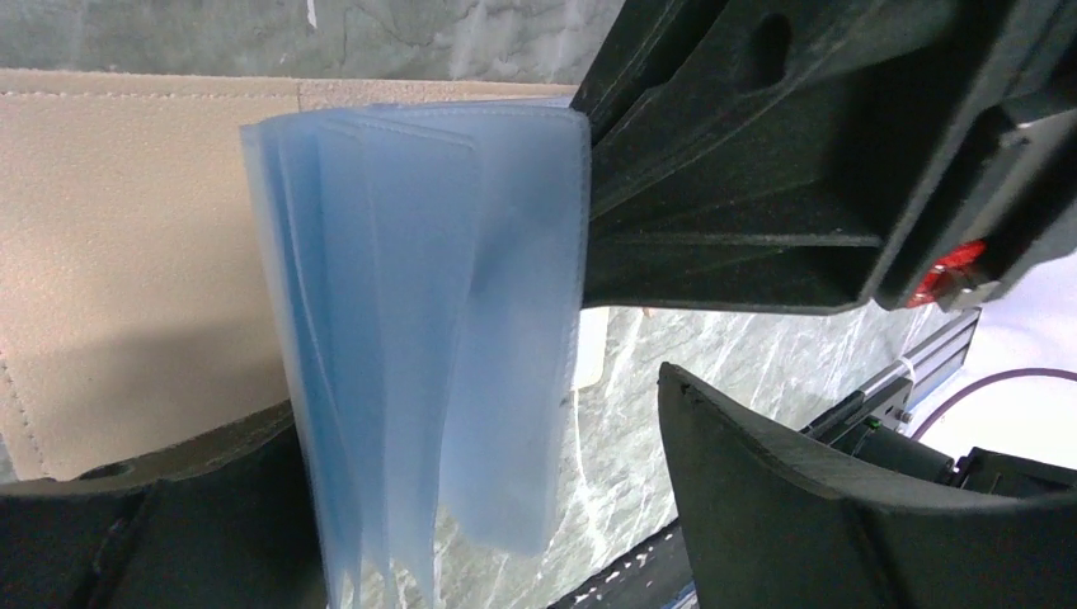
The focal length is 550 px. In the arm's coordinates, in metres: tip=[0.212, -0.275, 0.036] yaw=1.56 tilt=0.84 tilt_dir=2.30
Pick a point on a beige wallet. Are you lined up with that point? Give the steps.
Beige wallet: at (140, 355)
Spot straight below the gripper: (462, 340)
Error right in the picture ~ -0.079 m
Error up in the picture ~ 0.017 m, after correcting for the viewing angle (in raw pixels, the point is below the landing spot)
Picture right, in the arm's axes = (cos(yaw), sin(yaw)) = (cos(1.56), sin(1.56)) = (0.011, 1.000)
Picture up, in the arm's axes = (-sin(yaw), cos(yaw)) = (-1.000, 0.011)
Move = error right * picture right + error up * picture up = -0.079 * (0.011, 1.000) + 0.017 * (-1.000, 0.011) = (-0.018, -0.079) m
New position = tip + move = (0.212, -0.275) + (-0.018, -0.079) = (0.194, -0.354) m
Length of the move = sqrt((-0.018)**2 + (-0.079)**2) = 0.081 m
Lined up (within 0.02 m)? 0.081 >= 0.02, so no
